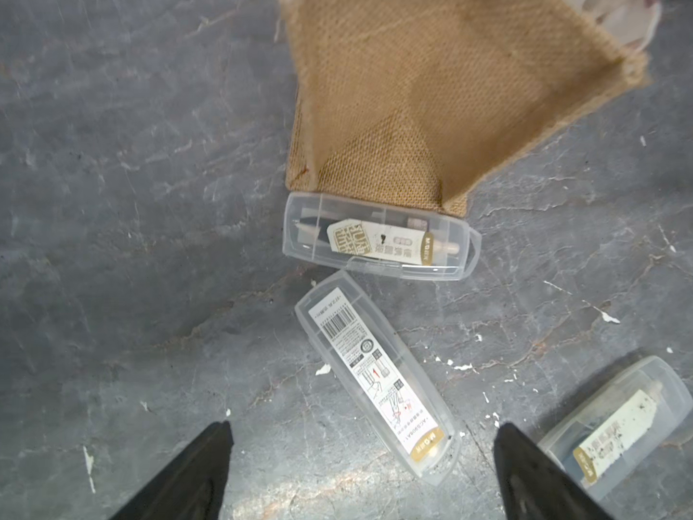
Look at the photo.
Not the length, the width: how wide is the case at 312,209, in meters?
0.044 m
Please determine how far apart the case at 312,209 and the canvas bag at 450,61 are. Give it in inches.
4.5 in
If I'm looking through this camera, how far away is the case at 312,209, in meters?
0.214 m
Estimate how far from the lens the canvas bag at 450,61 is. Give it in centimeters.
14.7 cm
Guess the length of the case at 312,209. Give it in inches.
5.5 in
